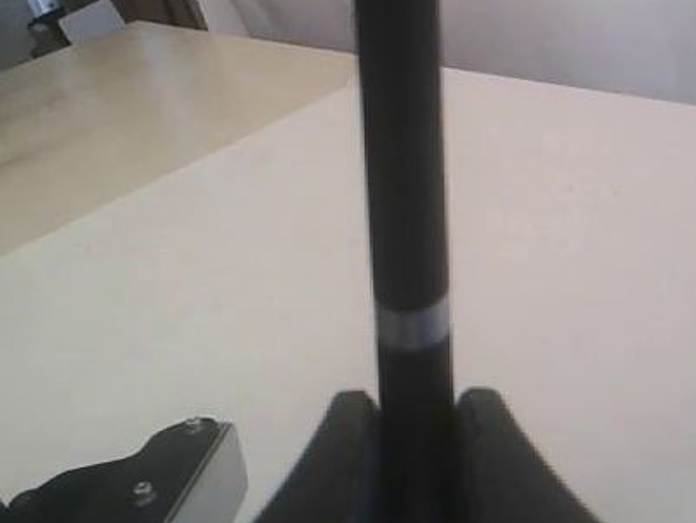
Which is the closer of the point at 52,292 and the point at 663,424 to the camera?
the point at 663,424

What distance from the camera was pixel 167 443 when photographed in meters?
0.30

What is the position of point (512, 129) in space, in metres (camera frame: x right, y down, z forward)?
(0.160, -0.128, 0.817)

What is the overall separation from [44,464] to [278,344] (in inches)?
6.55

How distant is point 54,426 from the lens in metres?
0.62

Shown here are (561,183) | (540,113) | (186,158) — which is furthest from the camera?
(186,158)

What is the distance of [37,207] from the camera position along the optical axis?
3.703 feet

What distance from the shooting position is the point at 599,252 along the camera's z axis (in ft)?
1.86

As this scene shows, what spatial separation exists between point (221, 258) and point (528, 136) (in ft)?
1.00

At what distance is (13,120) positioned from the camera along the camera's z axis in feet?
5.71

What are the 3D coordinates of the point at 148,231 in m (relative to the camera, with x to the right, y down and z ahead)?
(-0.206, -0.031, 0.901)

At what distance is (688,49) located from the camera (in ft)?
2.74

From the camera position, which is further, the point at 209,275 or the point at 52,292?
the point at 52,292

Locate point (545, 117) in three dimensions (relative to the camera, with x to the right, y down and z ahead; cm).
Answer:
(19.2, -14.0, 81.5)

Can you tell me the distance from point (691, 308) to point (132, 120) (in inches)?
43.07

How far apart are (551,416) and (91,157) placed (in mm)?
980

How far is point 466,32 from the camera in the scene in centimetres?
119.0

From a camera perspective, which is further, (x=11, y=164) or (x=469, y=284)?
(x=11, y=164)

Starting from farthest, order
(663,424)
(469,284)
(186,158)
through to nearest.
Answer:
(186,158) → (469,284) → (663,424)

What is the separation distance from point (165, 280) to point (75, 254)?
0.19 meters

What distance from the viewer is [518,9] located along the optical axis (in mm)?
1055

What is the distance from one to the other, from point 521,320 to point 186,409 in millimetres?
226

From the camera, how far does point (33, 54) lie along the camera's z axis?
3379 millimetres
